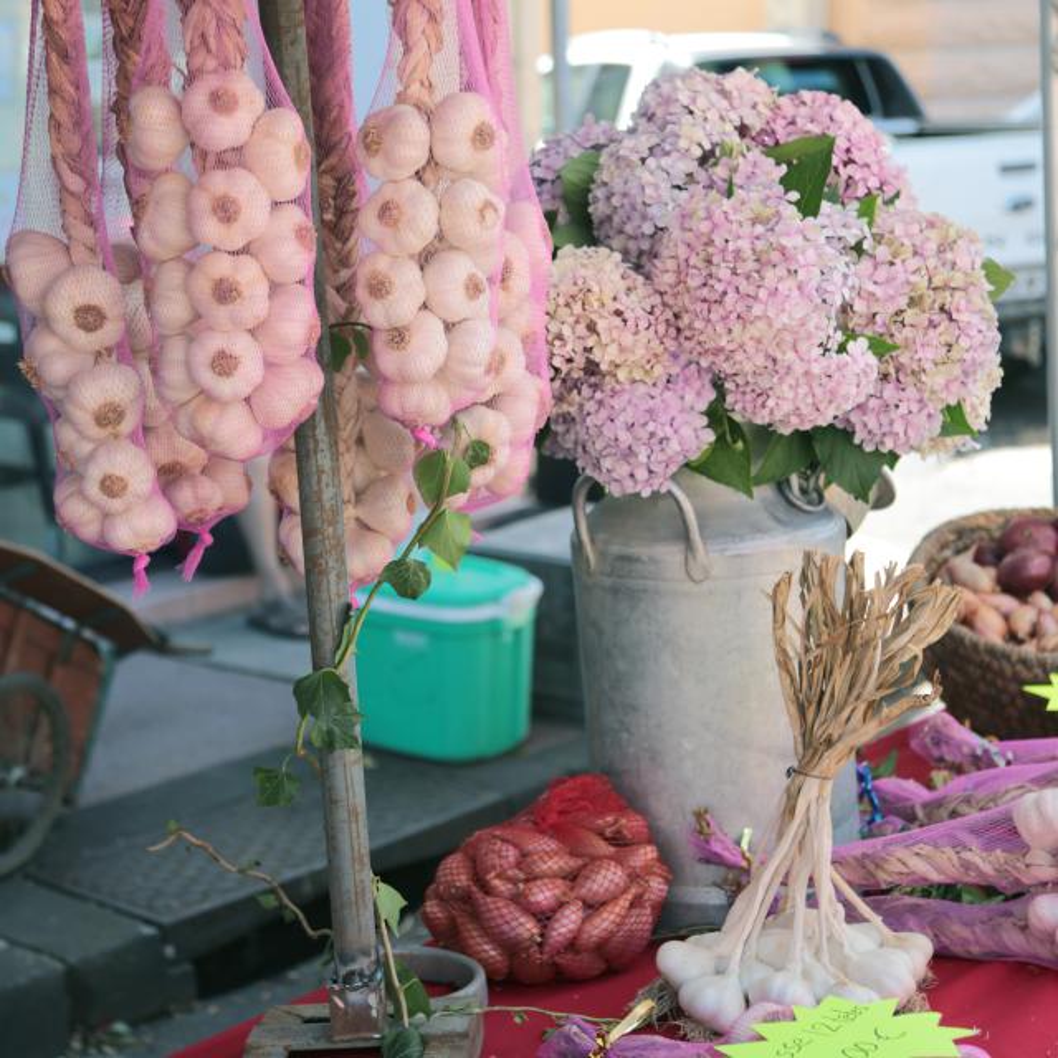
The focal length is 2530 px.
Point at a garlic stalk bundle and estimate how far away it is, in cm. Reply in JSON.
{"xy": [827, 734], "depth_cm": 215.3}
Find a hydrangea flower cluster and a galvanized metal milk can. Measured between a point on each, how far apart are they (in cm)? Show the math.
Hydrangea flower cluster: pixel (923, 329), depth ~ 246.1 cm
Galvanized metal milk can: pixel (693, 662), depth ~ 247.9 cm
Offset in the image plane ~ 39.4 cm
Depth offset = 247.9 - 246.1 = 1.8 cm
Total distance = sqrt(offset in the image plane**2 + depth offset**2) = sqrt(39.4**2 + 1.8**2) = 39.4 cm
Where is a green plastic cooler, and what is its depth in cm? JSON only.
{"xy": [450, 663], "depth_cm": 467.9}
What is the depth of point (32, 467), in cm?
643.4
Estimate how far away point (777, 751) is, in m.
2.497
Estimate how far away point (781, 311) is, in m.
2.338
